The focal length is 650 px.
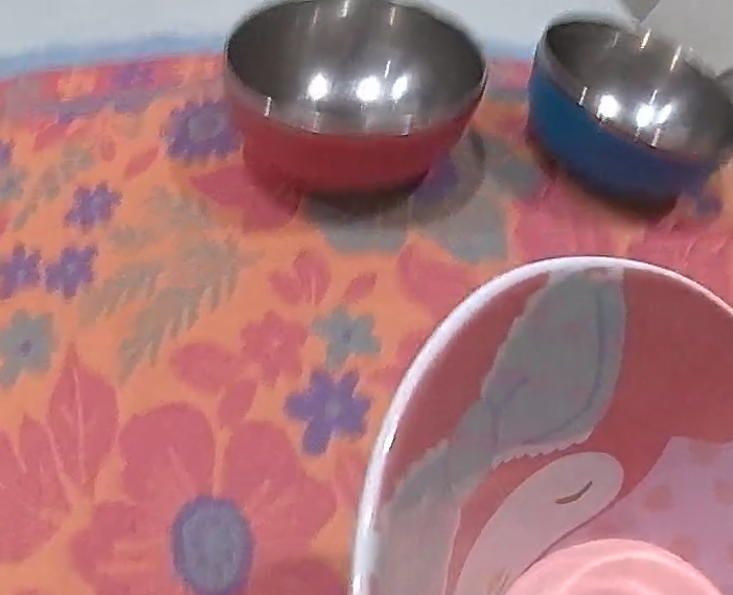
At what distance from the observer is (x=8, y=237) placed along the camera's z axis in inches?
11.08

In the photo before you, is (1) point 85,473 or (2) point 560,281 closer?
(2) point 560,281

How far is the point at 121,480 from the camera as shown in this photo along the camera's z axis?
0.216 m

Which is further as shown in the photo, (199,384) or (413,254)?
(413,254)

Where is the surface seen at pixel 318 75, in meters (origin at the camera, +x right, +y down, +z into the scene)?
(-0.027, -0.116, 0.319)

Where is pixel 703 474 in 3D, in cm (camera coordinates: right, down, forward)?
(8.0, 3.9, 13.4)

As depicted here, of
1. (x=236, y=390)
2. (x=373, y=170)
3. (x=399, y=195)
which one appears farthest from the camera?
(x=399, y=195)

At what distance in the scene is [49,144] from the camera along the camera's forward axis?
321 millimetres

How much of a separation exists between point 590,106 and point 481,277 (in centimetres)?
9.8

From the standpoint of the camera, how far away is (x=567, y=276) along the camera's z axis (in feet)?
0.347

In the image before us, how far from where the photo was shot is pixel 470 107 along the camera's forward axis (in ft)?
0.900

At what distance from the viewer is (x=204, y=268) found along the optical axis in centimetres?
27.6

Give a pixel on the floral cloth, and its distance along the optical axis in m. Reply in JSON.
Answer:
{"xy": [45, 395], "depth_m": 0.234}

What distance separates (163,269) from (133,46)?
0.204m

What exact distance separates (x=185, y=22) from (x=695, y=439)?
1.359 ft

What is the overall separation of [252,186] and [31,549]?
189 millimetres

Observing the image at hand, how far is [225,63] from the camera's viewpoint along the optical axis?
0.267 meters

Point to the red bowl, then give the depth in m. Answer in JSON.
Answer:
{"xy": [353, 93], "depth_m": 0.322}

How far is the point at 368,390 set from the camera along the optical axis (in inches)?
9.73
